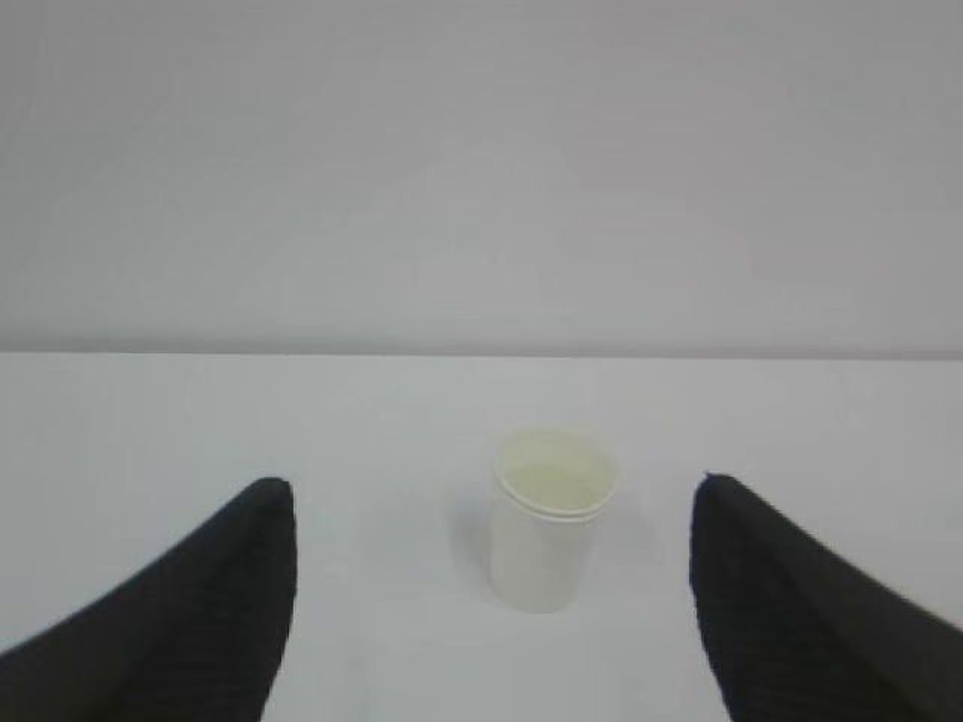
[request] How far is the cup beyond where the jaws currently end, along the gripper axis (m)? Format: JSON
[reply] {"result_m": 0.27}
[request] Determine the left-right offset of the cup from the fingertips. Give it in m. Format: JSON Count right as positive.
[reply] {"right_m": 0.04}
